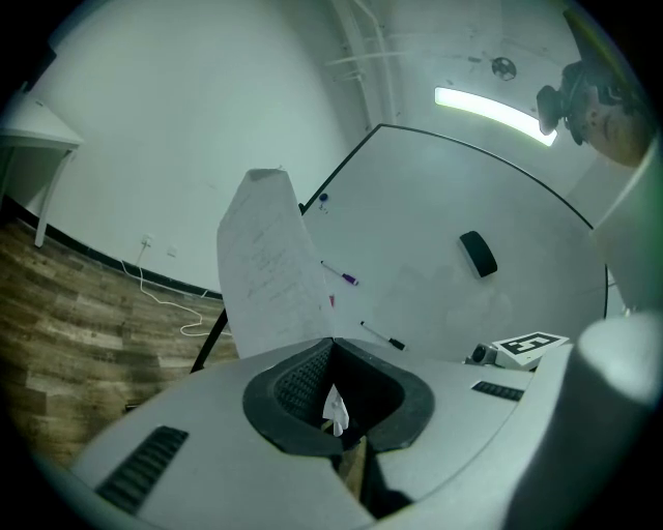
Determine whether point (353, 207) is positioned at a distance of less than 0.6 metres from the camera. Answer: yes
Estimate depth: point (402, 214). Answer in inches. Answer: 15.9 inches
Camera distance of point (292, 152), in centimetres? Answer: 148.1 centimetres
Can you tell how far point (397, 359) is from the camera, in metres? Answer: 0.072 metres
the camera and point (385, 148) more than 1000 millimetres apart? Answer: no
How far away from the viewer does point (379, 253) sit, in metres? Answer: 0.390 metres
